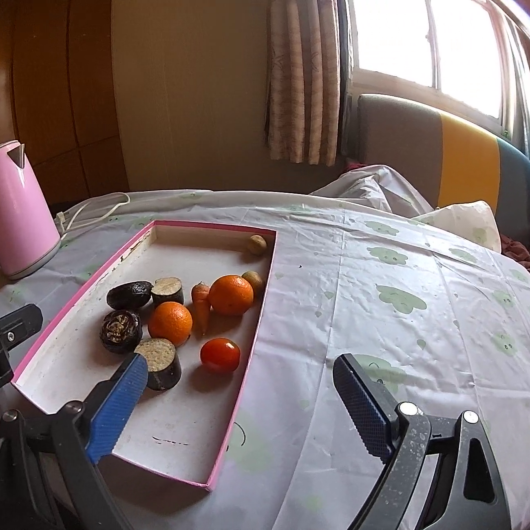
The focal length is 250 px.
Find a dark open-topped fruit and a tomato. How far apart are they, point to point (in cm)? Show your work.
Dark open-topped fruit: pixel (120, 331), depth: about 19.8 cm
Tomato: pixel (220, 356), depth: about 18.2 cm
Difference across the image: about 9.0 cm
Depth difference = 19.8 - 18.2 = 1.6 cm
Straight-line distance = sqrt(difference across the image^2 + depth difference^2) = sqrt(9.0^2 + 1.6^2) = 9.1 cm
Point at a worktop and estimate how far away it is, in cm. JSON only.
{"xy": [385, 285], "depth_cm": 27.7}
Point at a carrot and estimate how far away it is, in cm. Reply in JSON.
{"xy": [201, 306], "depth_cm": 23.6}
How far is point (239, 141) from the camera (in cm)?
119.3
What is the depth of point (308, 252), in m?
0.340
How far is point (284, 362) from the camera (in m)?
0.203
